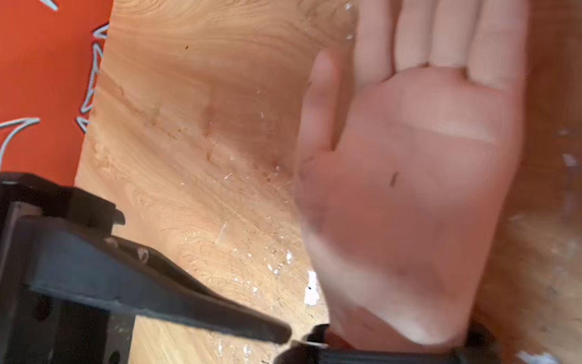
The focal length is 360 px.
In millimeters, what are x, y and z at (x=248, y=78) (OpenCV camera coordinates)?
(-36, -75, 289)

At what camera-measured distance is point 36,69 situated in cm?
49.7

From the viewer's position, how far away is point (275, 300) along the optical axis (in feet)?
0.80

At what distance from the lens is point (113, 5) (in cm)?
50.3

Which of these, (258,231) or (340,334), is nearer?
(340,334)

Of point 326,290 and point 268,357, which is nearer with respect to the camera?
point 326,290

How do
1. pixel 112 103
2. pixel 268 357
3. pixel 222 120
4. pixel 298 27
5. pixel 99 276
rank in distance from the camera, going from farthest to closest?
pixel 112 103
pixel 222 120
pixel 298 27
pixel 268 357
pixel 99 276

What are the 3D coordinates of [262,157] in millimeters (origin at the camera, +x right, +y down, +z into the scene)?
(-23, -16, 267)

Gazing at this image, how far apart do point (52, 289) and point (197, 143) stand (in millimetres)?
241

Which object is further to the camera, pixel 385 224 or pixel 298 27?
pixel 298 27

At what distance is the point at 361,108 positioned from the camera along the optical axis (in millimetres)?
180

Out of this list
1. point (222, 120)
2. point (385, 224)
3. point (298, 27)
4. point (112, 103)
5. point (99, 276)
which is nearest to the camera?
point (99, 276)

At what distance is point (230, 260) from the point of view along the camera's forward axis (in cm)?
27.6

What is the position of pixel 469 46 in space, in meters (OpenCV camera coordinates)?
(0.063, -0.047, 0.162)

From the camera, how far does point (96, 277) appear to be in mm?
92

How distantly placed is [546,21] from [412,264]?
0.347 ft

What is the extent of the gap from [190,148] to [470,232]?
246mm

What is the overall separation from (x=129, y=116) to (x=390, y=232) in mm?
379

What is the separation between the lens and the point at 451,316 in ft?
0.45

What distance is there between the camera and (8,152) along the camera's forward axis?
502 millimetres

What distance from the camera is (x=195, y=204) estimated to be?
12.37 inches

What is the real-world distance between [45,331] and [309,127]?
141 millimetres

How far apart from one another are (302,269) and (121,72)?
1.236 ft
